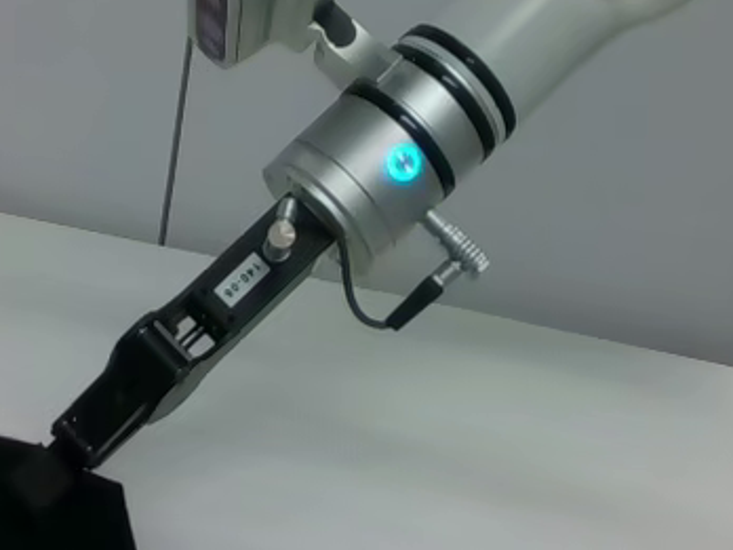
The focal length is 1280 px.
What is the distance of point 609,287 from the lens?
0.85 m

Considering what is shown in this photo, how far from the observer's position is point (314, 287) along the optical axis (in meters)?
0.81

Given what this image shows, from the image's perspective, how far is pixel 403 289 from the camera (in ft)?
2.81

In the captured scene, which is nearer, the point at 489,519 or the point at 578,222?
the point at 489,519

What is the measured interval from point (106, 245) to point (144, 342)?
400 mm

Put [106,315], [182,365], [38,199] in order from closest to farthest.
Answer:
[182,365] < [106,315] < [38,199]

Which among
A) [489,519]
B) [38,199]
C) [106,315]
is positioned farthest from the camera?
[38,199]

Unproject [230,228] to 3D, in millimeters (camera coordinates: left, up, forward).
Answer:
(91, 31, 861)

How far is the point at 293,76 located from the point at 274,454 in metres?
0.34

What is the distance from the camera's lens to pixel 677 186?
0.83 meters

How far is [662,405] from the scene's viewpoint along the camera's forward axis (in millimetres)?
720

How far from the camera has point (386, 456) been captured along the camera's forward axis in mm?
587

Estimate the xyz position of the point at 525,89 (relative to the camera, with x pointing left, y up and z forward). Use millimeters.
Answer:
(-59, 70, 491)

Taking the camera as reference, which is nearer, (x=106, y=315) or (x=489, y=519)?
(x=489, y=519)

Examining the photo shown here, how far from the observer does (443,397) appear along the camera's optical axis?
671 mm

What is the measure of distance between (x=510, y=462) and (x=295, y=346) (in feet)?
0.50

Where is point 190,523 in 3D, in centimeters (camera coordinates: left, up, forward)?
(6.7, -9.6, 49.1)

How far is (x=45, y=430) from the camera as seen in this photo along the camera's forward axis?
21.41 inches

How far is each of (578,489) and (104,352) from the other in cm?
23.8

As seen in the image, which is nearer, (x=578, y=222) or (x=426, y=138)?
(x=426, y=138)

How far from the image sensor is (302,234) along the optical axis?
1.507 ft

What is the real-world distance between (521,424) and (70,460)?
0.28 metres

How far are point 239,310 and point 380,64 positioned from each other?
0.368ft
